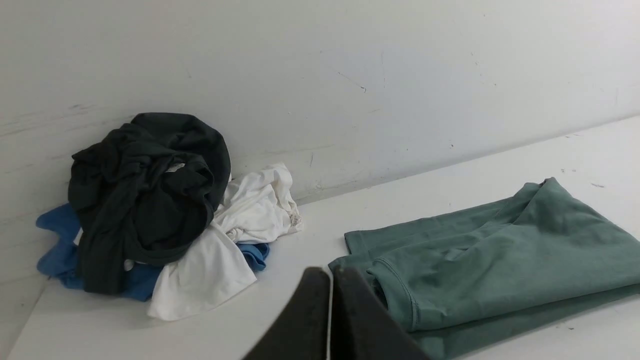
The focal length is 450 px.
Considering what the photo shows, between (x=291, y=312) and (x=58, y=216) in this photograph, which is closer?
(x=291, y=312)

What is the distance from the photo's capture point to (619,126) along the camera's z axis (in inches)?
35.58

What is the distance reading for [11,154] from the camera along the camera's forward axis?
67.1cm

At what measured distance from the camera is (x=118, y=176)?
64.4cm

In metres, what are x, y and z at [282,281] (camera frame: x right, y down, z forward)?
(-0.055, 0.134, 0.630)

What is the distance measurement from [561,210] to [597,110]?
1.391 feet

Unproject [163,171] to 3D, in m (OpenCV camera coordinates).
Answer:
(-0.226, -0.020, 0.643)

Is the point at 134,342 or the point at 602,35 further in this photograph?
the point at 602,35

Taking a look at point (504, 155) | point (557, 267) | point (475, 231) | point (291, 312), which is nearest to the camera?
point (291, 312)

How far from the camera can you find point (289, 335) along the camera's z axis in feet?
0.267

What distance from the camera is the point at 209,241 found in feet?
2.067

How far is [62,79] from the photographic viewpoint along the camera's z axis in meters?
0.636

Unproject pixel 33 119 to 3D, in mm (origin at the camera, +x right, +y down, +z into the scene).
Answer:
(-415, -96, 653)

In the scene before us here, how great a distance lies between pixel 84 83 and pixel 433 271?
1.775 ft

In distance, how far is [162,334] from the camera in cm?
57.5

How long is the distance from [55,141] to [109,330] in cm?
29.2

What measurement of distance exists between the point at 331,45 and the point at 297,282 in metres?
0.365

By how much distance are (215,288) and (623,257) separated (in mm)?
496

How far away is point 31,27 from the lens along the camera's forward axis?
0.594 meters

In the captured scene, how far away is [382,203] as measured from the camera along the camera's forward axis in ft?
2.555

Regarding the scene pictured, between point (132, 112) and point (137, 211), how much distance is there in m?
0.156

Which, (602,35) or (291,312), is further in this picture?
(602,35)

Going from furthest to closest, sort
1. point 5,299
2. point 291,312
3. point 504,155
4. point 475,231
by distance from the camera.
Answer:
point 504,155, point 5,299, point 475,231, point 291,312
